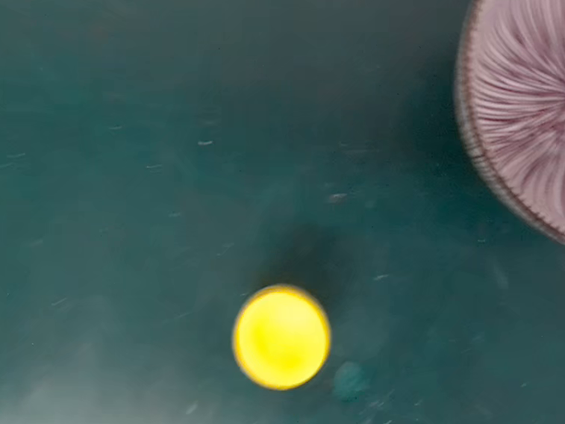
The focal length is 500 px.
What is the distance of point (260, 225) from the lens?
23.1 centimetres

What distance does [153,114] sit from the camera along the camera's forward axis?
0.233 meters

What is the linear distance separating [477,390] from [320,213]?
91 mm

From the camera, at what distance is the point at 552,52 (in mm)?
205

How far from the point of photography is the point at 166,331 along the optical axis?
0.735 feet

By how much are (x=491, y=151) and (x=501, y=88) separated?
2.1 centimetres

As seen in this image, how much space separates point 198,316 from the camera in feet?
0.740

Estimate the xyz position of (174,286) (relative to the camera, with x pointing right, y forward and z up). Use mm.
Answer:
(-50, 226, -32)

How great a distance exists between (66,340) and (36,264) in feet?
0.124

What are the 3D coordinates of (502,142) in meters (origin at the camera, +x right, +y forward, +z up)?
(0.069, 0.199, 0.020)

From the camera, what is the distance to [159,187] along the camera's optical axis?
23.0 cm

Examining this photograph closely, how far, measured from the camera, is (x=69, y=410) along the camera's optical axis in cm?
21.8

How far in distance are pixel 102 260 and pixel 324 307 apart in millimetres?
102

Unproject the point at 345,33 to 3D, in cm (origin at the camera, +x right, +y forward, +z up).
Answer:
(2.3, 24.0, 7.1)

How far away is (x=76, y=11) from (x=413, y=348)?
21.0cm

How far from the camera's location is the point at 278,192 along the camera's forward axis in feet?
0.762

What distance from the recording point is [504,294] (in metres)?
0.233
